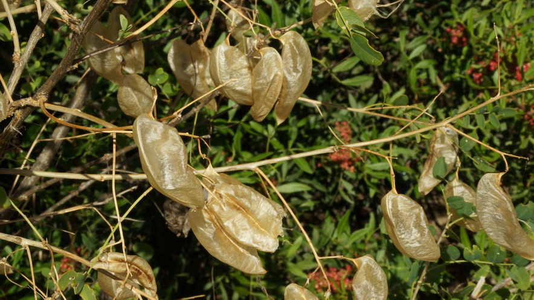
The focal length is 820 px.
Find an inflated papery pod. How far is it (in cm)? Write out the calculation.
Position in the image: (166, 162)
Endpoints: (139, 116), (194, 206)
Size in the image = sqrt((194 - 139)^2 + (206 - 116)^2) = 105 px
Actual size ≈ 5.7 cm
Depth = focal length * actual size / size in the image = 820 * 5.7 / 105 = 44.5 cm
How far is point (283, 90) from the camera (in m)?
0.50
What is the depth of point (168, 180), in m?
0.44
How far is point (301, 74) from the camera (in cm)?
49.9
